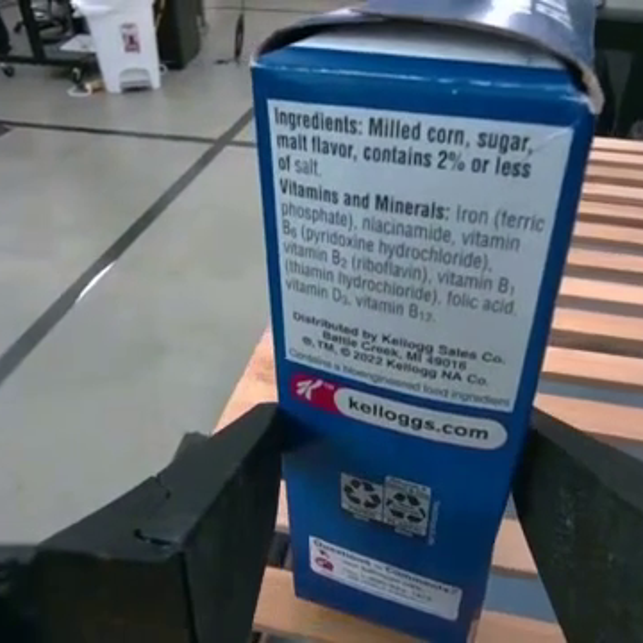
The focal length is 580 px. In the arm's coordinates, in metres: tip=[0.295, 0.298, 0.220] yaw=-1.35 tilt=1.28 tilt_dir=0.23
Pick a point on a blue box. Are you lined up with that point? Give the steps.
Blue box: at (427, 99)
Spot straight below the gripper: (396, 428)
Error right in the image ≈ 0.003 m
Error up in the image ≈ -0.007 m (as if seen from straight overhead; perspective puts the point's pixel above the landing spot)
Image right, in the arm's axes = (cos(yaw), sin(yaw)) = (cos(-1.35), sin(-1.35)) = (0.219, -0.976)
Image up, in the arm's axes = (-sin(yaw), cos(yaw)) = (0.976, 0.219)
Move = error right × image right + error up × image up = 0.003 × (0.219, -0.976) + (-0.007) × (0.976, 0.219) = (-0.006, -0.004) m
New position = tip + move = (0.295, 0.298) + (-0.006, -0.004) = (0.289, 0.294) m
Length of the move = √((-0.006)² + (-0.004)²) = 0.007 m
Lined up (within 0.02 m)? 0.007 < 0.02, so yes
